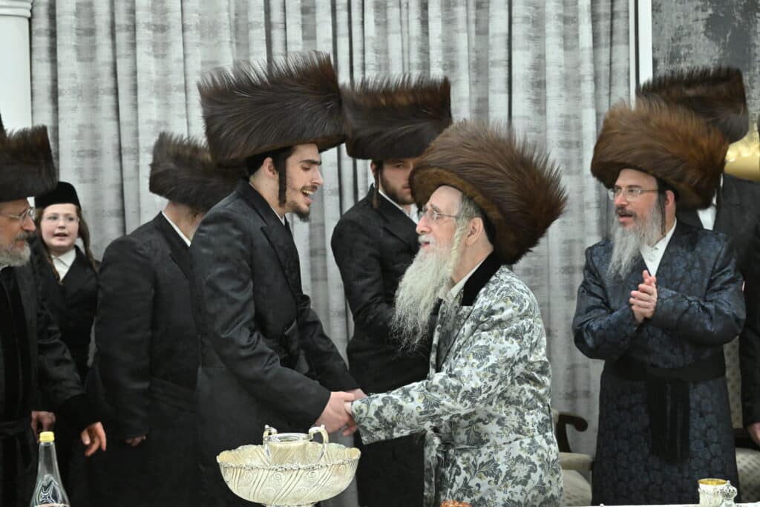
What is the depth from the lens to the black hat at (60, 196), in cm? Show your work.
Edge pixels: (34, 200), (78, 197)
Real size across the view ≈ 14.9 cm
Size in the image = √((78 - 34)² + (200 - 197)²) = 44 px
Focal length ≈ 1370 px
Depth = focal length × real size / size in the image = 1370 × 14.9 / 44 = 463.9 cm
